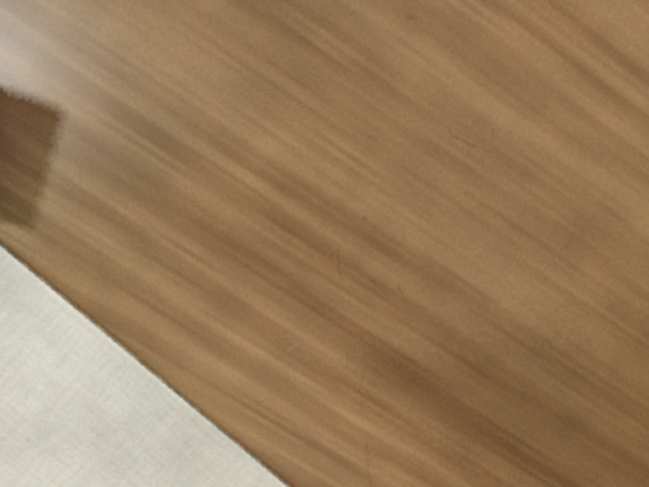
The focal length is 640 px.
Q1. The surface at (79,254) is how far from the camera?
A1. 219 mm.

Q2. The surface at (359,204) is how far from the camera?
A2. 216 mm.

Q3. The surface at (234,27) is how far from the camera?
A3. 204 mm.

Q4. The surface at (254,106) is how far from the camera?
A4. 209 mm.

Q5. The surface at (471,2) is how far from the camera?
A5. 204 mm.

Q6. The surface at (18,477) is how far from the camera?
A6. 233 mm.

